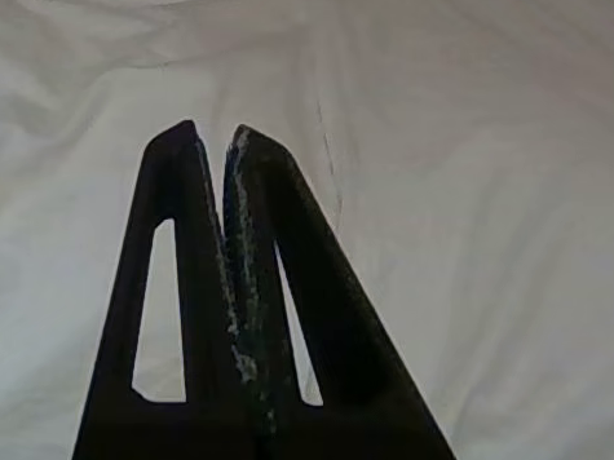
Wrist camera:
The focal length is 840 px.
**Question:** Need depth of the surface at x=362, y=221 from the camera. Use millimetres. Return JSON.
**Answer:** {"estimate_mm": 488}

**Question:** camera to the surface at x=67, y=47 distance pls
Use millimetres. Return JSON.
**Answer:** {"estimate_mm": 495}

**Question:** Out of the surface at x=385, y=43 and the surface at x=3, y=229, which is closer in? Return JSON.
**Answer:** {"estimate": "surface at x=3, y=229"}

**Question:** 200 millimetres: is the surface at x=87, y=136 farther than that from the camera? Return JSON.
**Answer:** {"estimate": true}

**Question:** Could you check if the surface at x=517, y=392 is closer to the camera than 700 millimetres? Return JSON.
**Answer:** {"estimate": true}

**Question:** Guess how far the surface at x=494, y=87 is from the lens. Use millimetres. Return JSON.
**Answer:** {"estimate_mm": 550}

